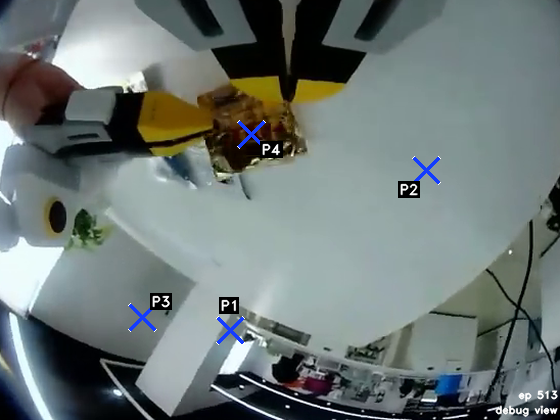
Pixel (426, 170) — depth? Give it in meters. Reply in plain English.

Looking through the camera, pixel (426, 170) is about 0.115 meters away.

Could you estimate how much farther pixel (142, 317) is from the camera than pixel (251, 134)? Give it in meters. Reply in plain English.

Relative to the camera, pixel (142, 317) is deeper than pixel (251, 134) by 2.293 meters.

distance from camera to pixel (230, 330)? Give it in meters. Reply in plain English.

The z-distance from the camera to pixel (230, 330) is 2.437 meters.

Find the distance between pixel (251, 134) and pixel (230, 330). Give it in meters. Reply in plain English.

A string stretched from pixel (251, 134) to pixel (230, 330) would measure 2.886 meters.

